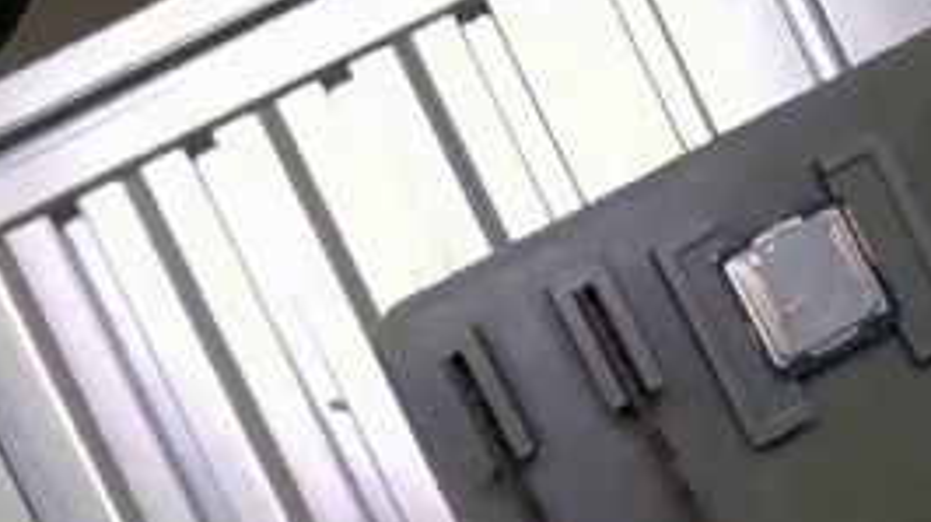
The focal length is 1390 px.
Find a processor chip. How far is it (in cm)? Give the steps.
Location: (806, 282)
Endpoints: (777, 224), (841, 353)
Apparent span = sqrt((841 - 777)**2 + (353 - 224)**2) = 144 px
True span ~ 3.6 cm
Depth = focal length * true span / apparent span = 1390 * 3.6 / 144 = 34.8 cm
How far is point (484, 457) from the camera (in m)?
0.348
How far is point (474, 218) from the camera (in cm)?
36.4
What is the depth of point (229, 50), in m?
0.364
